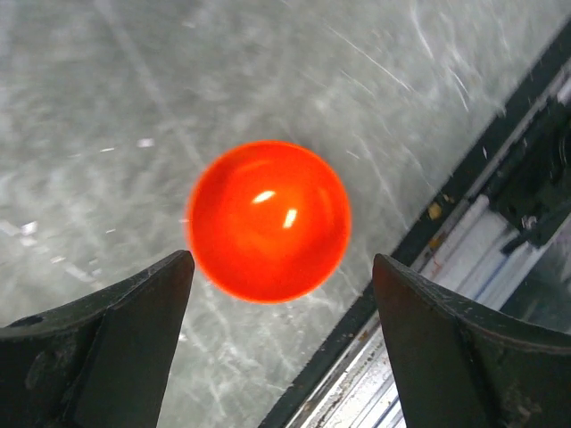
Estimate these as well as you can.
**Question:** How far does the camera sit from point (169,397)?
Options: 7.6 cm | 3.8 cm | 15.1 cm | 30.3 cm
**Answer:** 30.3 cm

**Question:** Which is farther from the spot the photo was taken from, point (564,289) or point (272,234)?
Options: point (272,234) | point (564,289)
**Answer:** point (564,289)

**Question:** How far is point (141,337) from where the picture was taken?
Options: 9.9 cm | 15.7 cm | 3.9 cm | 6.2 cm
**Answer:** 9.9 cm

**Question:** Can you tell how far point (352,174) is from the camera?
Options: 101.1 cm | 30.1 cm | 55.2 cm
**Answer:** 30.1 cm

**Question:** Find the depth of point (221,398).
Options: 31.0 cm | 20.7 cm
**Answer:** 31.0 cm

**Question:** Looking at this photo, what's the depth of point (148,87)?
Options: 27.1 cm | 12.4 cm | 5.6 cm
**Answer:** 27.1 cm

